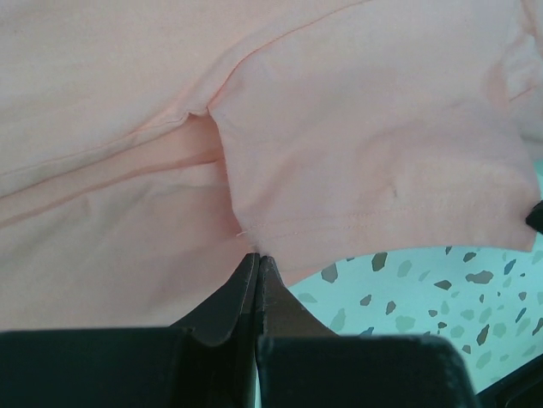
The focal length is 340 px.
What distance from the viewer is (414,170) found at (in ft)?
0.639

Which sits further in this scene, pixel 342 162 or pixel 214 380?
pixel 342 162

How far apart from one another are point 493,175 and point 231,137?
151 mm

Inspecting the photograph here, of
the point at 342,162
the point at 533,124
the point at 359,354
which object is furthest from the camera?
the point at 533,124

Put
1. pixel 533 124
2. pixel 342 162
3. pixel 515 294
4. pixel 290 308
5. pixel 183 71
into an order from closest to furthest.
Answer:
pixel 290 308 < pixel 183 71 < pixel 342 162 < pixel 533 124 < pixel 515 294

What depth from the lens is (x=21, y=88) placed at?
0.149 meters

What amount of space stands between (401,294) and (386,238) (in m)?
0.078

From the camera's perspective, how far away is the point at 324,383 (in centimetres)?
3.0

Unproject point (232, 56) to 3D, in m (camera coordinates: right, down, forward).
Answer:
(-0.019, -0.073, 0.165)

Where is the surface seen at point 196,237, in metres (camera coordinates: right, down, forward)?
(-0.042, 0.019, 0.188)

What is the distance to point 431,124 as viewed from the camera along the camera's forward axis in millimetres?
204

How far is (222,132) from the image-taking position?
0.157m

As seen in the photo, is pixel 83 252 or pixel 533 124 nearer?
pixel 83 252

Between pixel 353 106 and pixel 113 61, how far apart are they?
0.411 ft

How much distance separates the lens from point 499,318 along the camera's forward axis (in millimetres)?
292

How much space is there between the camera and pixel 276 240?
0.573 feet

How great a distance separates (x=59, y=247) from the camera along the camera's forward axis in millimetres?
166

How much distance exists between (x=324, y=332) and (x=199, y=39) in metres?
0.149

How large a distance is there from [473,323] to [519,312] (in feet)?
0.187

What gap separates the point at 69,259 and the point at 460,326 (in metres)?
0.294

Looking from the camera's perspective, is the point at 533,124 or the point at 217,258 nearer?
the point at 217,258

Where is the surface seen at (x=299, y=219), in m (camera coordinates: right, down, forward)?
(0.015, 0.008, 0.182)

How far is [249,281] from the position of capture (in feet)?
0.358
